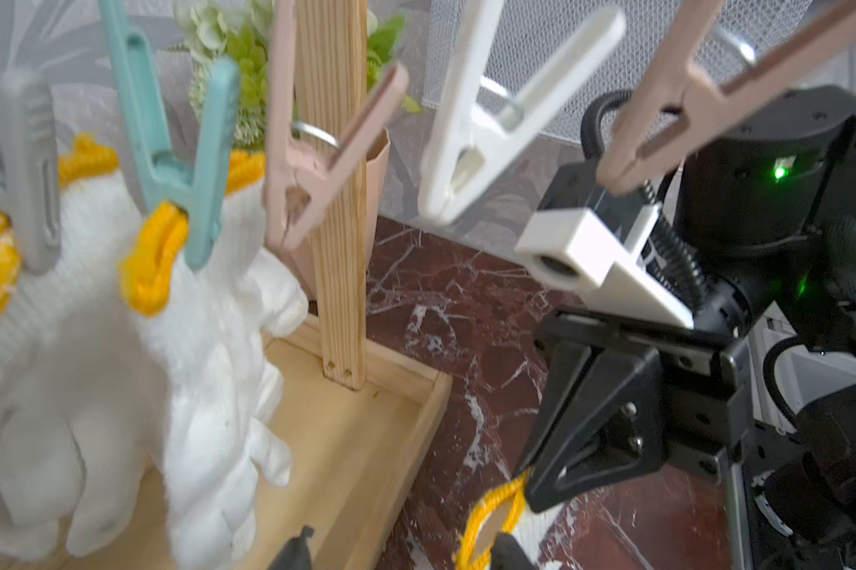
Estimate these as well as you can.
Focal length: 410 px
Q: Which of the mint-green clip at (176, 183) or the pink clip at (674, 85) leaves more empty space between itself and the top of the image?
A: The mint-green clip.
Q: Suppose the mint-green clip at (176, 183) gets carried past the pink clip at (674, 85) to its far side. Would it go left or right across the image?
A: Right.
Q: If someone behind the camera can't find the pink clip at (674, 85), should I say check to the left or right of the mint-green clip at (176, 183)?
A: Right.
